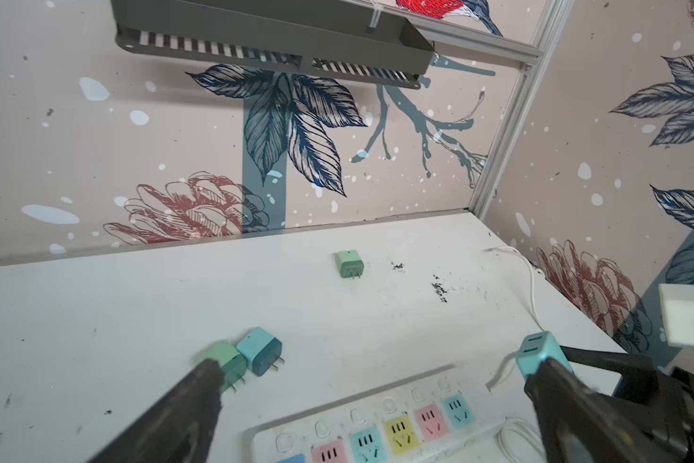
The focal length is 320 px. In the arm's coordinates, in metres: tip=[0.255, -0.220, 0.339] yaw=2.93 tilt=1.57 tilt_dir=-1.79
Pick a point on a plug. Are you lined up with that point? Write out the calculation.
Plug: pixel (536, 348)
Going straight down, the gripper lands: below the picture
Gap right in the picture ≈ 0.161 m
Gap up in the picture ≈ 0.116 m
Picture right, in the arm's axes = (cos(yaw), sin(yaw)) = (cos(2.93), sin(2.93)) = (-0.978, 0.210)
Picture up, in the arm's axes = (-sin(yaw), cos(yaw)) = (-0.210, -0.978)
Move = gap right · picture right + gap up · picture up = 0.161 · (-0.978, 0.210) + 0.116 · (-0.210, -0.978) = (-0.182, -0.080) m
New position = tip + move = (0.255, -0.220) + (-0.182, -0.080) = (0.073, -0.300) m
Distance to move = √((-0.182)² + (-0.080)²) = 0.199 m
Lined up (within 0.02 m)? 0.199 ≥ 0.02, so no
